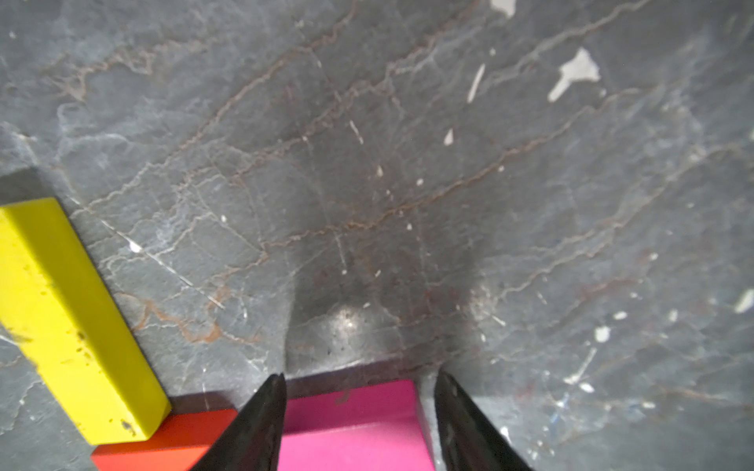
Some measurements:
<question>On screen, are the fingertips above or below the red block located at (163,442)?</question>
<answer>above</answer>
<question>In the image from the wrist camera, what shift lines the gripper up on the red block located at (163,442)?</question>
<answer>8.0 centimetres to the left / 2.6 centimetres down</answer>
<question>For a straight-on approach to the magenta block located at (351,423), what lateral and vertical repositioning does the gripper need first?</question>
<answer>0.5 centimetres to the left / 0.3 centimetres down</answer>
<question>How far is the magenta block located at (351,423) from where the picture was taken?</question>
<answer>8.7 centimetres</answer>
